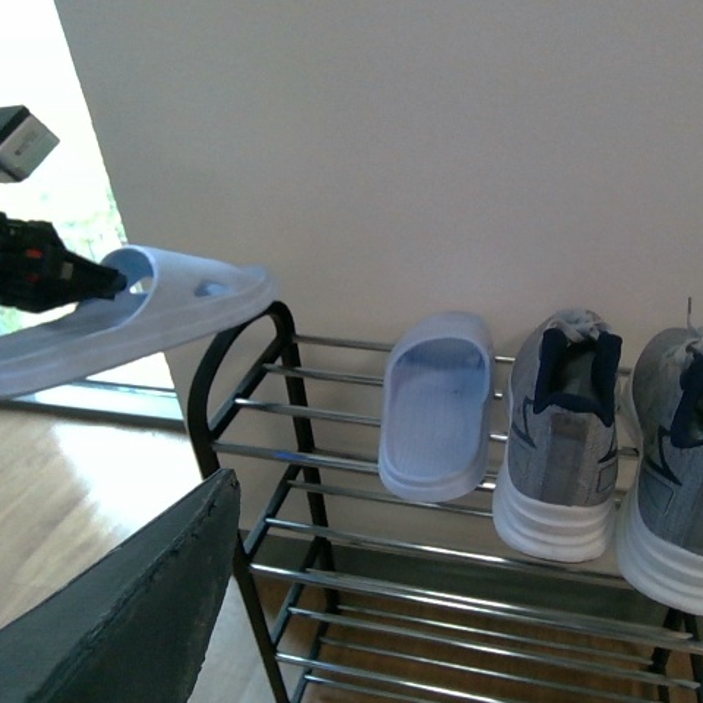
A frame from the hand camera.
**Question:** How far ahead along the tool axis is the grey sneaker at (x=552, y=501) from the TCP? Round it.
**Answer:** The grey sneaker at (x=552, y=501) is 19 cm ahead.

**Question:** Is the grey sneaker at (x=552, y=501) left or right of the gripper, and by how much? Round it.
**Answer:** Looks like 7 cm to the right.

